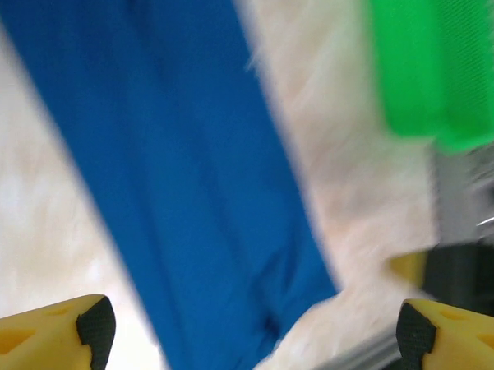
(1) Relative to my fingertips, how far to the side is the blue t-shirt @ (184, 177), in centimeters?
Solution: About 7.0 cm to the left, I think.
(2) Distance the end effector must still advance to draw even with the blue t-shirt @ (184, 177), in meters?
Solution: 0.227 m forward.
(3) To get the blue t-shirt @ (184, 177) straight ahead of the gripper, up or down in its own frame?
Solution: Move the gripper down.
